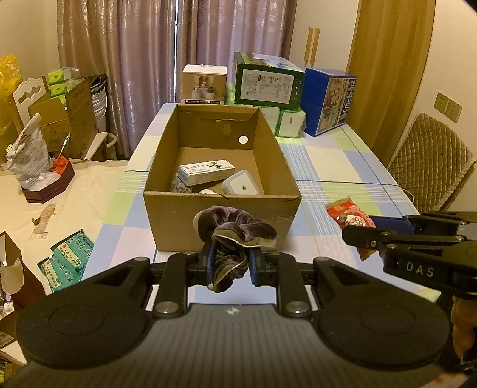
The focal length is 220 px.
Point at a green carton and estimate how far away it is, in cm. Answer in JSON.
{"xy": [268, 80], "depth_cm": 59.9}
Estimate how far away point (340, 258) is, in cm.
38.0
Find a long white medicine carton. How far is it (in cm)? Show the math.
Position in the image: (206, 172)
Edge pixels: (204, 161), (208, 182)
Size in the image = √((208 - 204)² + (182 - 161)²) = 21 px
Physical size ≈ 4.8 cm
Depth = focal length · physical size / size in the image = 220 · 4.8 / 21 = 50.3 cm
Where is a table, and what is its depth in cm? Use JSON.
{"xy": [342, 161], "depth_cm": 65.0}
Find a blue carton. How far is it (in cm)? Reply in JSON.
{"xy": [328, 101], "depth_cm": 67.8}
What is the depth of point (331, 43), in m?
0.855
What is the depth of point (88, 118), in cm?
115.3
